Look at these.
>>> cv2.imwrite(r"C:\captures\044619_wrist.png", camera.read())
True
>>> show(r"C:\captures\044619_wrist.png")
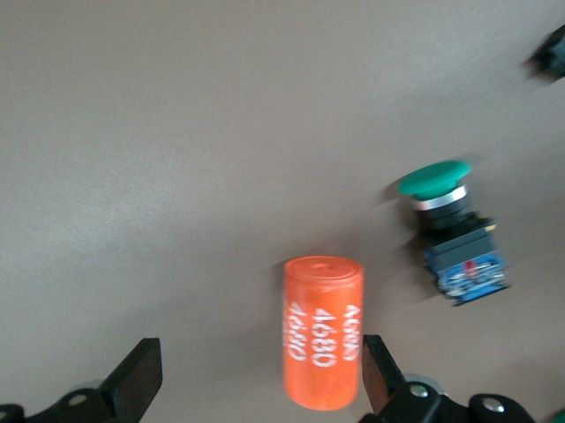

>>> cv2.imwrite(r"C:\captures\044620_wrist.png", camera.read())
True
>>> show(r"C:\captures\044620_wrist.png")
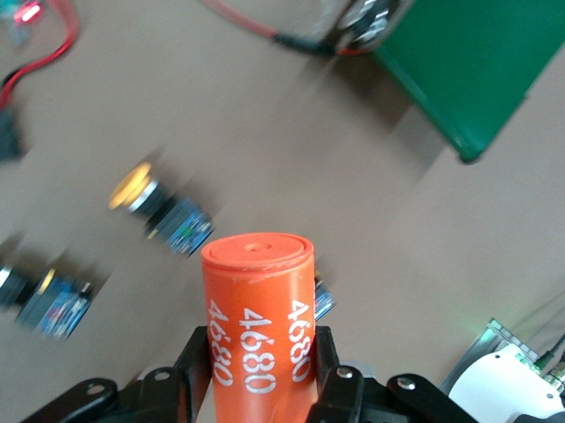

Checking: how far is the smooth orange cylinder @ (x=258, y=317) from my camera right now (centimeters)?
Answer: 12
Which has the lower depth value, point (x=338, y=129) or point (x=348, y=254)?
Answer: point (x=338, y=129)
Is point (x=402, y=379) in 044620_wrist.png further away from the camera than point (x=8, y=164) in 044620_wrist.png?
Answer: No
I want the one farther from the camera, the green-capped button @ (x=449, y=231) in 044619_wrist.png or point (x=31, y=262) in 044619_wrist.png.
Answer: point (x=31, y=262) in 044619_wrist.png
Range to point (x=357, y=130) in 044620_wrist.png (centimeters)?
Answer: 34
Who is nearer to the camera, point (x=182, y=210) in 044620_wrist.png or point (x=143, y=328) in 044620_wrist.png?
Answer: point (x=182, y=210) in 044620_wrist.png
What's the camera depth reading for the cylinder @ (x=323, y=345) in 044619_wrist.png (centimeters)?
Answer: 19
